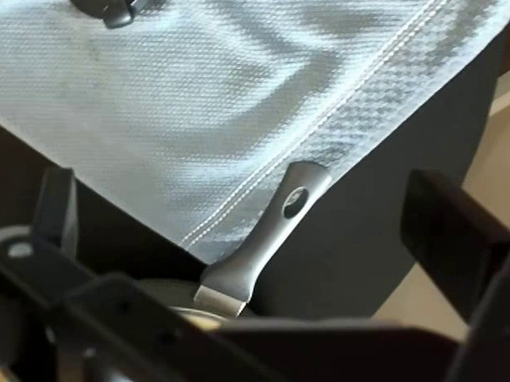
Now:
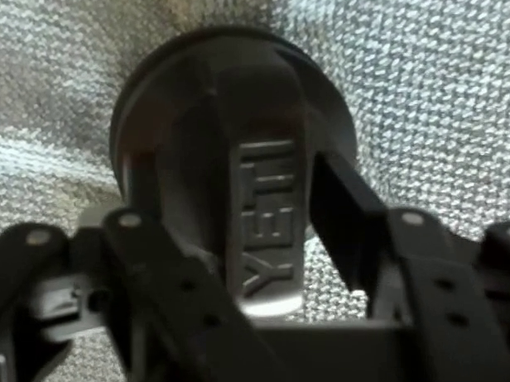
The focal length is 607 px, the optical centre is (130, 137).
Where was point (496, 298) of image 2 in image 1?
on the gripper
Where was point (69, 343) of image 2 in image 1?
on the gripper
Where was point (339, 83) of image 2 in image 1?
out of view
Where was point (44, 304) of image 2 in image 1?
on the gripper
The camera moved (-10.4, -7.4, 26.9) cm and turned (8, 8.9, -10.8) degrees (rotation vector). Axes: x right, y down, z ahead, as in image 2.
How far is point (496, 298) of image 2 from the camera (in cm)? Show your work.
Same point in image 1: it moves with the camera, so can't triangulate
Depth by eye: about 11.5 cm
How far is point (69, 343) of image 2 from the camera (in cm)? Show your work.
Same point in image 1: it moves with the camera, so can't triangulate
Depth by eye: about 12.0 cm
